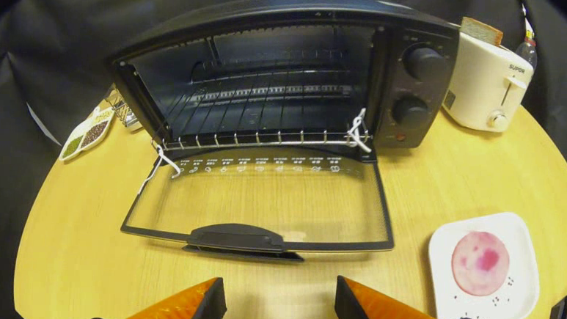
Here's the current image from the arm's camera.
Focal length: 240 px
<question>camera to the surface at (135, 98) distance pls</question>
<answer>20.4 cm</answer>
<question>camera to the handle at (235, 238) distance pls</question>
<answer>17.9 cm</answer>
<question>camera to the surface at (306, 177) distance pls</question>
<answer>25.7 cm</answer>
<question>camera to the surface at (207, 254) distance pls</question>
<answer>19.8 cm</answer>
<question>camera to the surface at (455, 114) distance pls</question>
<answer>29.3 cm</answer>
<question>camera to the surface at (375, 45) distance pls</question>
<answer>16.3 cm</answer>
